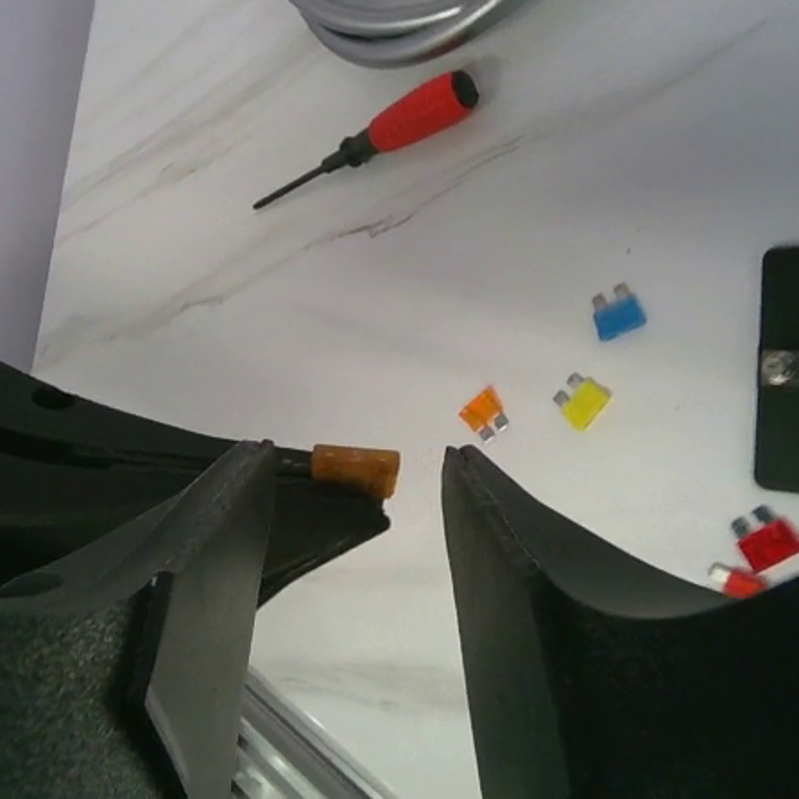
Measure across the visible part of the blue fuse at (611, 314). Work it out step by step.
Actual size ~ 1.9 cm
Opposite edges: (595, 322), (639, 301)
Size in pixels = sqrt((639 - 595)**2 + (322 - 301)**2) = 49 px
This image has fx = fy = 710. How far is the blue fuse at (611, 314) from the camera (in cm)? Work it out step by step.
Depth = focal length * actual size / size in pixels = 710 * 1.9 / 49 = 27.5 cm
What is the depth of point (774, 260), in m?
0.245
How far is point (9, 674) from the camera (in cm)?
4.7
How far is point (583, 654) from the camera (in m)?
0.058
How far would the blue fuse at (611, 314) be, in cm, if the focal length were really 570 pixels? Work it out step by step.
Depth = focal length * actual size / size in pixels = 570 * 1.9 / 49 = 22.1 cm
